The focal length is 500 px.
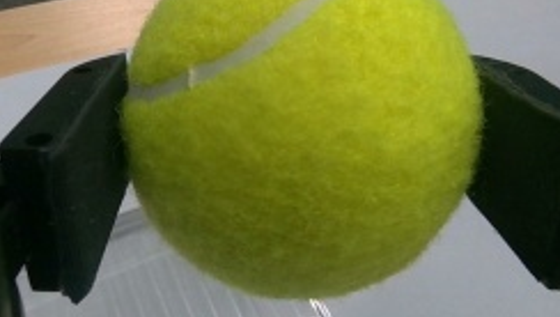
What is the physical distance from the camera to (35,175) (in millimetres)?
70

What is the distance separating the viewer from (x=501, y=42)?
40.1 centimetres

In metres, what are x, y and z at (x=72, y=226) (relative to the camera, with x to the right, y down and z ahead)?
(-0.031, 0.010, 0.075)

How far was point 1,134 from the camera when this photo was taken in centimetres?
28.5

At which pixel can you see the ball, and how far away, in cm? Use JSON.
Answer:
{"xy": [301, 118], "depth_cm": 6.4}

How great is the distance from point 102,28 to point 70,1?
0.05 meters

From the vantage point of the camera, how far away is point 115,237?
0.26 metres

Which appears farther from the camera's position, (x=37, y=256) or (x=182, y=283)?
(x=182, y=283)

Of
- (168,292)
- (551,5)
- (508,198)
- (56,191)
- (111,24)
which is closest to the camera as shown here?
(56,191)

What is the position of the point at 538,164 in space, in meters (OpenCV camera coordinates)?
(0.042, 0.001, 0.083)

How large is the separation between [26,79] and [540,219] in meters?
0.32

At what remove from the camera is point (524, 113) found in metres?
0.09

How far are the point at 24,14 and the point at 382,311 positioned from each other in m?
0.34

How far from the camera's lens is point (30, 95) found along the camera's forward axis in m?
0.30

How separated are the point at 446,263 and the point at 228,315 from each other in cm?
12.1

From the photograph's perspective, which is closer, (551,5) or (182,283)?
(182,283)

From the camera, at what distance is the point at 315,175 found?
2.60 inches

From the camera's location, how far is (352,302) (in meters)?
0.25
